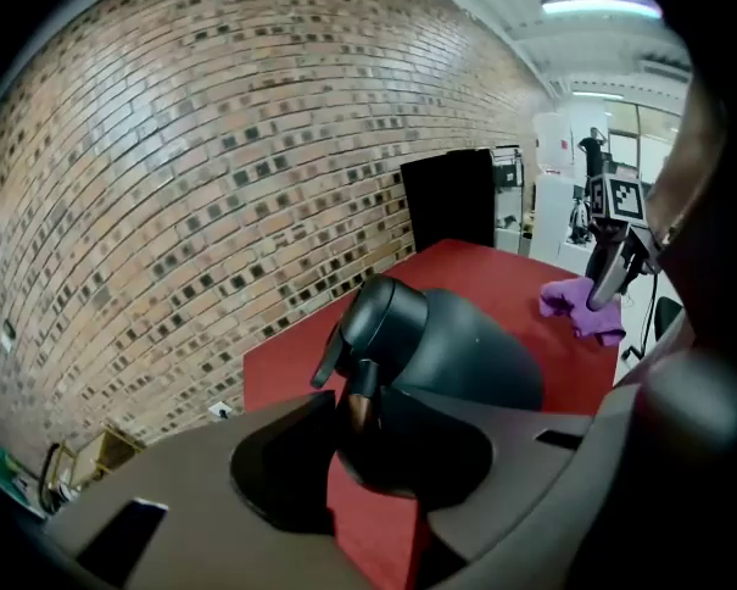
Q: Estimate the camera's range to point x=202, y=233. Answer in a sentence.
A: The camera is 0.434 metres from point x=202, y=233.
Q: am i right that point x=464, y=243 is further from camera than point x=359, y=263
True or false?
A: False.
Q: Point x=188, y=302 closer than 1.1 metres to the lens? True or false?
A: True.
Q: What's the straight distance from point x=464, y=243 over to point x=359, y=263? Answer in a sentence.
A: It's about 0.436 metres.
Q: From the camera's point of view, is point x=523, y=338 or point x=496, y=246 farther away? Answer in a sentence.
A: I think point x=496, y=246.
